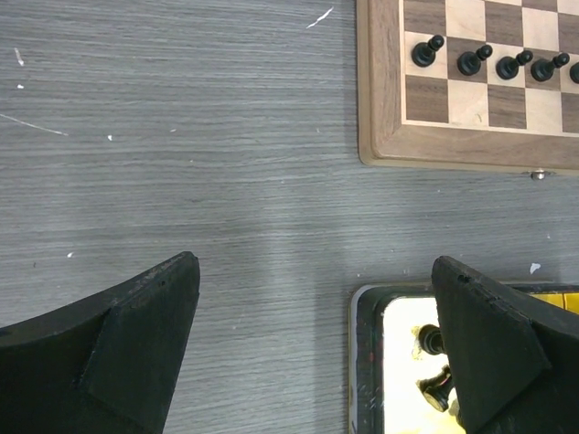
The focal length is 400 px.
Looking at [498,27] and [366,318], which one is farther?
[498,27]

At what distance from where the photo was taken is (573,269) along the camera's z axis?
0.289 metres

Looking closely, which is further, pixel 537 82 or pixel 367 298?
pixel 537 82

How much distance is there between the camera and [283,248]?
257 millimetres

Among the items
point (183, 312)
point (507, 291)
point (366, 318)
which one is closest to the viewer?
point (507, 291)

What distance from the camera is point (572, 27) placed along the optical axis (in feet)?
0.896

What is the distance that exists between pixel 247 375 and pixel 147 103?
7.05 inches

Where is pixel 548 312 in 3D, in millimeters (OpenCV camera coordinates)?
(58, 22, 83)

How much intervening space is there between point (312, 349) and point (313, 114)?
0.155 metres

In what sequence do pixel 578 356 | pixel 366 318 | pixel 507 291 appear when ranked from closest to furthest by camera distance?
pixel 578 356
pixel 507 291
pixel 366 318

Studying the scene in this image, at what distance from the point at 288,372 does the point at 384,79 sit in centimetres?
19.6

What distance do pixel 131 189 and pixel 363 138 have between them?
0.149m

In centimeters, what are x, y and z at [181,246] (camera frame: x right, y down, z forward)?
(-6.5, 1.8, 24.8)

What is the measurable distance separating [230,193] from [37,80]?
12.9 centimetres

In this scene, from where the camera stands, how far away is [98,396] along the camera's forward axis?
0.085 m

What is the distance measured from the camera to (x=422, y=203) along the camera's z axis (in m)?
0.273

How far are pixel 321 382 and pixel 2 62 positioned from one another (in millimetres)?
271

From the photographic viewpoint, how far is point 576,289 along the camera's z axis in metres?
0.233

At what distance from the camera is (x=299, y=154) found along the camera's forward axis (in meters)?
0.263

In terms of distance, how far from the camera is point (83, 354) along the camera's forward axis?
80 millimetres

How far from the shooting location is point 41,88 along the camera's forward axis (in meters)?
0.242

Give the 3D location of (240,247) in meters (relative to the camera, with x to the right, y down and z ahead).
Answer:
(-0.030, 0.019, 0.253)

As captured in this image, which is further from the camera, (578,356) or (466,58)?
(466,58)
